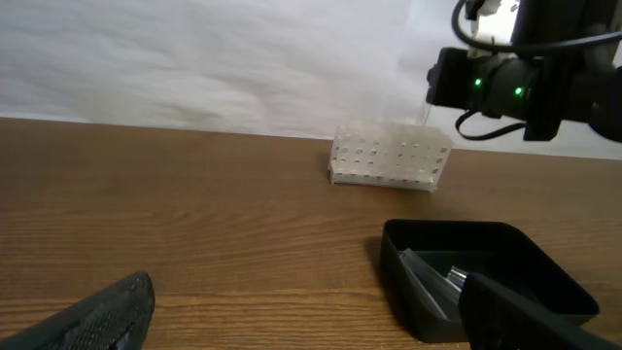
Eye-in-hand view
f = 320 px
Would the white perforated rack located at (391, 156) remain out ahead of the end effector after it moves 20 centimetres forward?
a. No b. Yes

b. Yes

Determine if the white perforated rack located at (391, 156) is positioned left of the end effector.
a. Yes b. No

b. No

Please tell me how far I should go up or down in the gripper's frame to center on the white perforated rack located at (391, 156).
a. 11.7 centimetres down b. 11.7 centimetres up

a. 11.7 centimetres down

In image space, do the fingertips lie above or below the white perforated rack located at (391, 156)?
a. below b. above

a. below

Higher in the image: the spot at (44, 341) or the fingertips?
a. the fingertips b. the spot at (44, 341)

a. the fingertips

